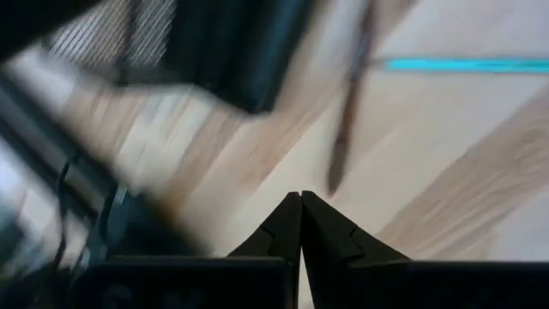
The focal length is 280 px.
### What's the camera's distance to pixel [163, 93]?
I'd estimate 24.4 centimeters.

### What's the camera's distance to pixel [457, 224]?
I'd estimate 18.9 centimeters.

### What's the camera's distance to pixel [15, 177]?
I'd estimate 34.5 centimeters.

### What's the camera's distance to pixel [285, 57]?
I'd estimate 19.7 centimeters.

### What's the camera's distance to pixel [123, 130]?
I'd estimate 27.0 centimeters.

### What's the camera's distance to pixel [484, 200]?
I'd estimate 18.0 centimeters.

